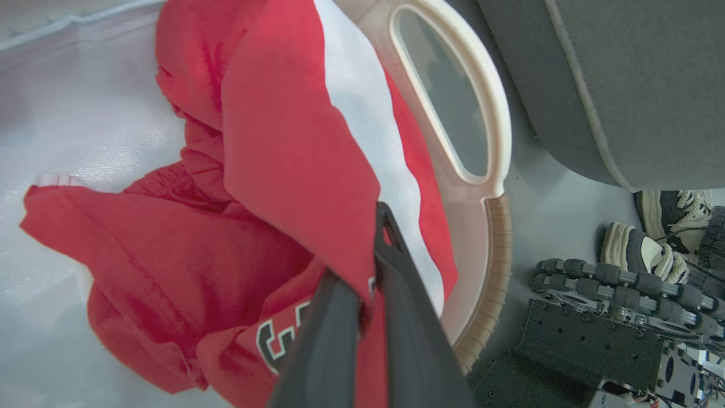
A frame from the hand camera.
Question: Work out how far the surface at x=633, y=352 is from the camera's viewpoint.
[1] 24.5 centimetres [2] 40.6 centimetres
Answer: [1] 24.5 centimetres

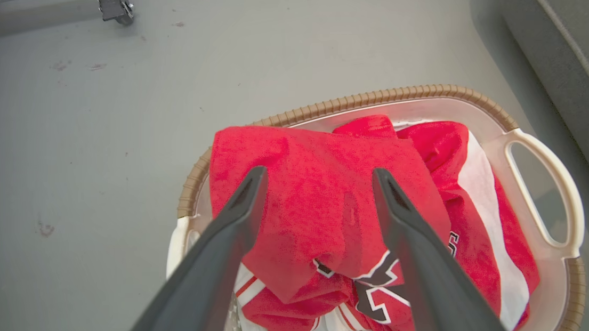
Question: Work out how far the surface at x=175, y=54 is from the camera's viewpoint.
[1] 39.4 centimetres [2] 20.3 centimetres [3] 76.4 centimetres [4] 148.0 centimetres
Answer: [1] 39.4 centimetres

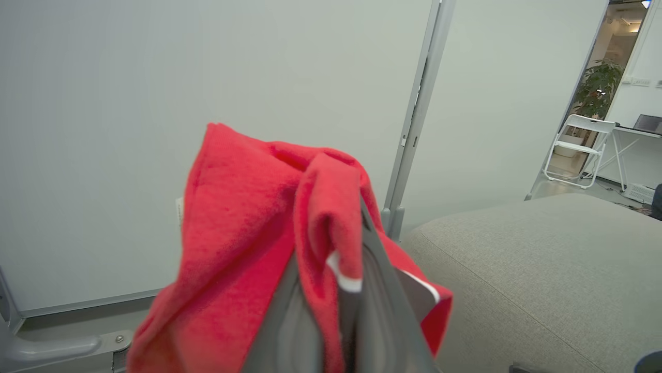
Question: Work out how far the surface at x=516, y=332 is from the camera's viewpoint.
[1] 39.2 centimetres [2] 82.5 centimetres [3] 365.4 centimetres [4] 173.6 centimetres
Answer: [1] 39.2 centimetres

